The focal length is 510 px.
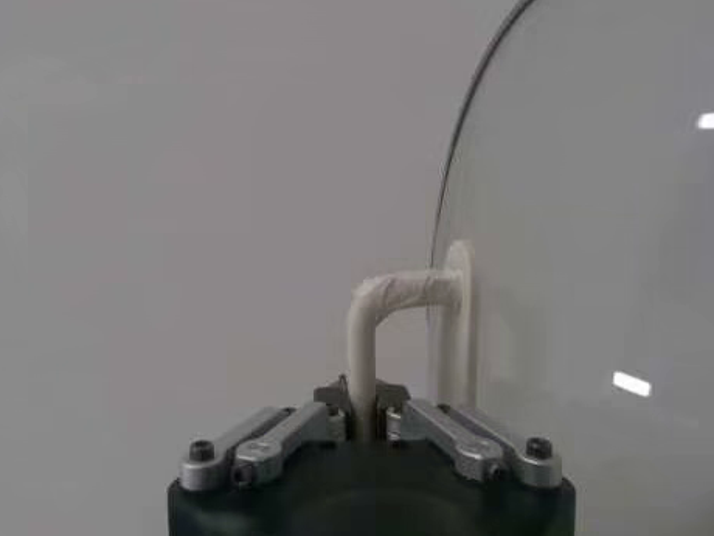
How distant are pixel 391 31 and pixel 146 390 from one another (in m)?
0.409

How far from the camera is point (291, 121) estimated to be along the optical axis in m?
0.467

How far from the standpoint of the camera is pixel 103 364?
0.494 metres

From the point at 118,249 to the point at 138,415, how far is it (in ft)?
0.546

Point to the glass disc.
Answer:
[637,249]

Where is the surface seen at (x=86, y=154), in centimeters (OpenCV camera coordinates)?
(-25.9, -10.8, 47.3)

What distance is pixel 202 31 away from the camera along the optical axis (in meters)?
0.460

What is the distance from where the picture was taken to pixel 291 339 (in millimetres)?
488

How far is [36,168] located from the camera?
0.473 meters

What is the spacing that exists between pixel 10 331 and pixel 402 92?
0.446 metres

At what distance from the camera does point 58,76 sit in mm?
464

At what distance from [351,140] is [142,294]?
250 mm

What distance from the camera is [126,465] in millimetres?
499

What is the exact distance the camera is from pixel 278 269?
0.484 metres

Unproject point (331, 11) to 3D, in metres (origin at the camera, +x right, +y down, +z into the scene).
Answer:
(-0.023, -0.227, 0.453)
